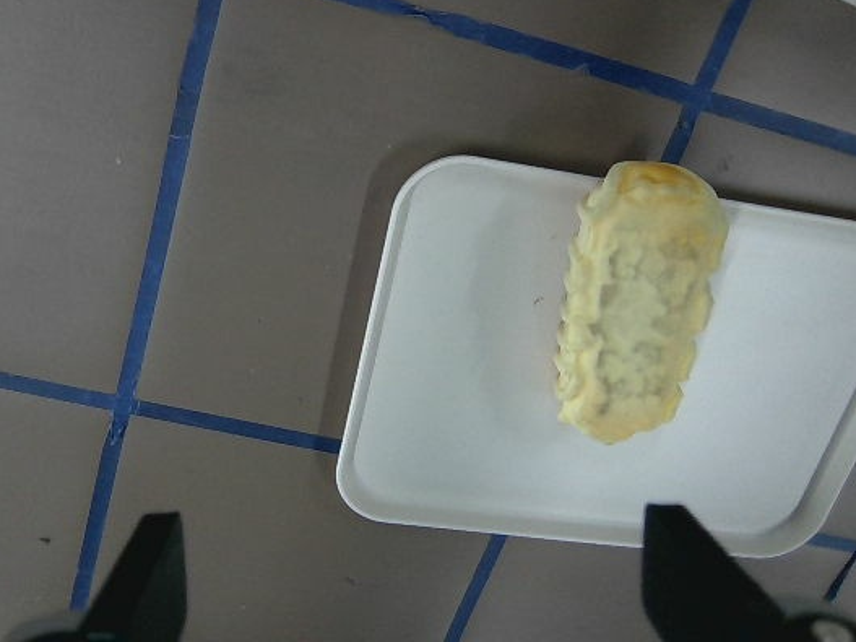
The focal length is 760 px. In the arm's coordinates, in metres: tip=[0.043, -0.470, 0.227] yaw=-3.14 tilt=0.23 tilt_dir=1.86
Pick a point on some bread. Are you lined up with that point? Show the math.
Bread: pixel (647, 244)
Where the gripper would land: (345, 220)
Offset right in the picture ≈ 0.132 m
Offset up in the picture ≈ -0.002 m
Picture right, in the arm's axes = (cos(yaw), sin(yaw)) = (cos(-3.14), sin(-3.14)) = (-1.000, -0.002)
Picture up, in the arm's axes = (-sin(yaw), cos(yaw)) = (0.002, -1.000)
Move = offset right × picture right + offset up × picture up = 0.132 × (-1.000, -0.002) + (-0.002) × (0.002, -1.000) = (-0.132, 0.002) m
Goal = tip + move = (0.043, -0.470) + (-0.132, 0.002) = (-0.089, -0.468) m
Distance to move = √((-0.132)² + 0.002²) = 0.132 m
Lined up (within 0.02 m)? 0.132 ≥ 0.02, so no
